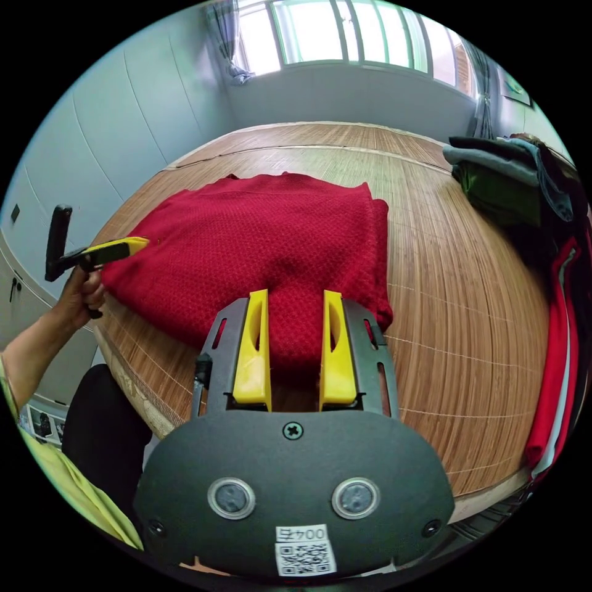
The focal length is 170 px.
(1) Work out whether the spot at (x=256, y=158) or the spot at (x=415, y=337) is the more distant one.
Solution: spot at (x=256, y=158)
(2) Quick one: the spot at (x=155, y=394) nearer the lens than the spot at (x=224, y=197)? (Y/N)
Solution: Y
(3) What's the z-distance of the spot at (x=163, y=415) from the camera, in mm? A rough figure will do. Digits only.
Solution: 166
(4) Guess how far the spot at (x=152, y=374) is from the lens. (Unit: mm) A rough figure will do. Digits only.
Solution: 191
